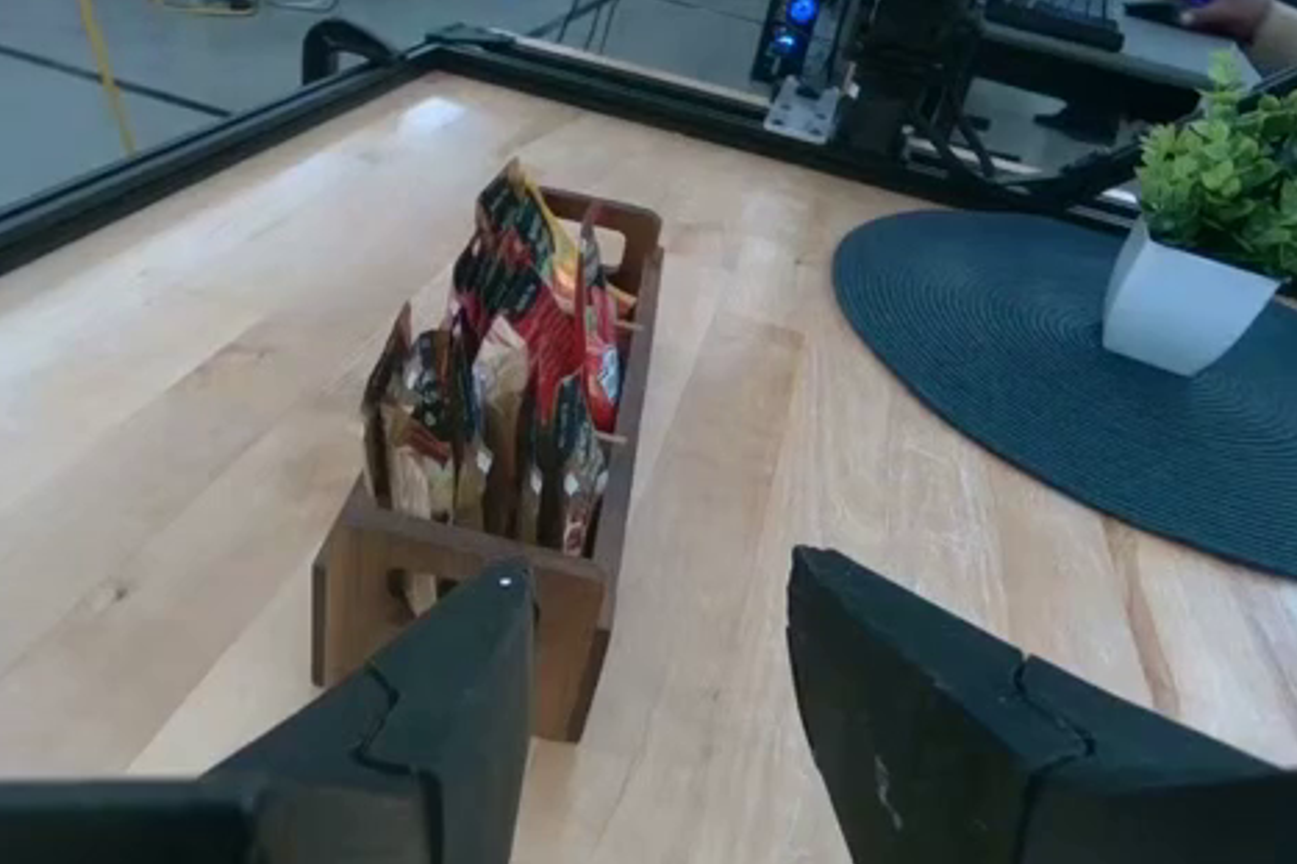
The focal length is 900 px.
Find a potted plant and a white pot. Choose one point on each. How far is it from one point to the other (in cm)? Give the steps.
Potted plant: pixel (1259, 176), depth ~ 43.7 cm
White pot: pixel (1184, 301), depth ~ 48.0 cm
Offset across the image ~ 5.6 cm
Depth offset = 48.0 - 43.7 = 4.3 cm
Straight-line distance = sqrt(offset across the image**2 + depth offset**2) = sqrt(5.6**2 + 4.3**2) = 7.1 cm
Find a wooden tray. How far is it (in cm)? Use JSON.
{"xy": [381, 545], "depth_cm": 22.4}
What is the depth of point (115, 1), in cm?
356.6
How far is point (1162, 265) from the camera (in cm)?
47.6
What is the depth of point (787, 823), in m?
0.242
